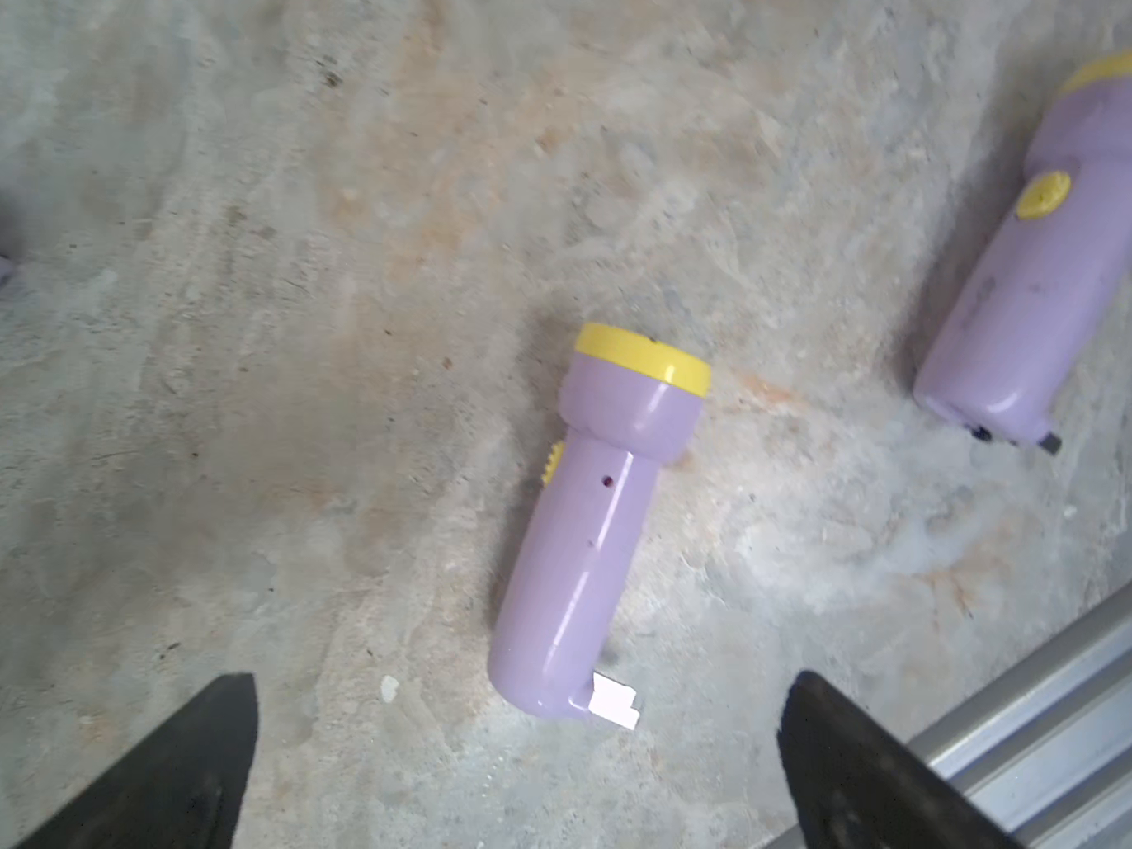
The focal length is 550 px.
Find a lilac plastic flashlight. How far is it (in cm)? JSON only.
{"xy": [637, 386], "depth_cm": 16.9}
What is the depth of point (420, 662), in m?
0.210
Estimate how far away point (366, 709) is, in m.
0.210
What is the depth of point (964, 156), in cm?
21.4
